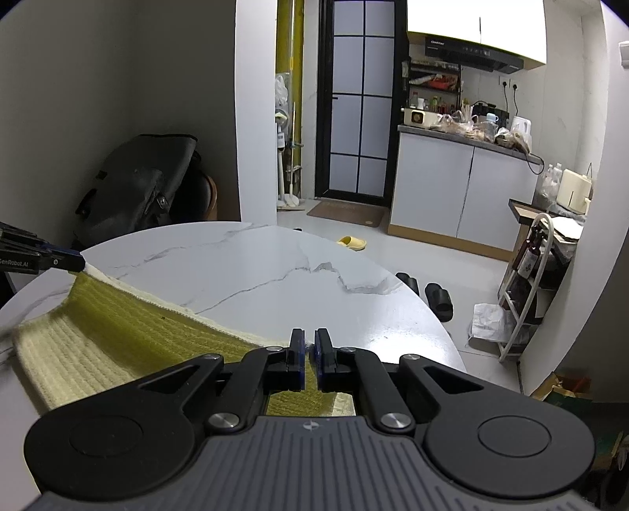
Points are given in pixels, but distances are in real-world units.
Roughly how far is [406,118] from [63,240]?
1.943 metres

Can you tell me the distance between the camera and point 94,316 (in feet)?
0.741

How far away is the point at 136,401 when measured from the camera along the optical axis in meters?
0.056

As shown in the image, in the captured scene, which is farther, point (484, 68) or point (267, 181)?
point (484, 68)

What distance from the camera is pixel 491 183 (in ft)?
5.146

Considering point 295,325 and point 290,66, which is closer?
point 295,325

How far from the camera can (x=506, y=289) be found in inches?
44.34

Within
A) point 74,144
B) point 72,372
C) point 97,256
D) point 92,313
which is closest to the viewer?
point 72,372

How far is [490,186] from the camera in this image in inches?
62.05

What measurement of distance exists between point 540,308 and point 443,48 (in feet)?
5.480

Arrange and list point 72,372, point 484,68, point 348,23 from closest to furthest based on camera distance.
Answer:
1. point 72,372
2. point 484,68
3. point 348,23

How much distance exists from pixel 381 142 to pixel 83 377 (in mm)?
2444

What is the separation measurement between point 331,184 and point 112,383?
255.7 cm

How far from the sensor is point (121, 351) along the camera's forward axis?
8.12 inches

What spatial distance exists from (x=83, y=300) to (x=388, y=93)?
240.3cm

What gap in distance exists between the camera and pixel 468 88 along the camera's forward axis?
1654mm

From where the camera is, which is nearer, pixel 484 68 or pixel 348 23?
pixel 484 68

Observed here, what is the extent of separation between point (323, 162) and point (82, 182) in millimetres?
2055

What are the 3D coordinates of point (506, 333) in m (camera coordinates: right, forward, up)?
(0.863, 1.065, -0.296)

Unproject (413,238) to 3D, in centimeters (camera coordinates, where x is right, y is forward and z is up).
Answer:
(72.1, 197.9, 20.0)

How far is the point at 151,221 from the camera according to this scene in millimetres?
678

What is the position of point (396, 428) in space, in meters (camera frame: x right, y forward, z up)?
(0.018, 0.053, -0.034)

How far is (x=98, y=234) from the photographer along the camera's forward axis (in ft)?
2.114
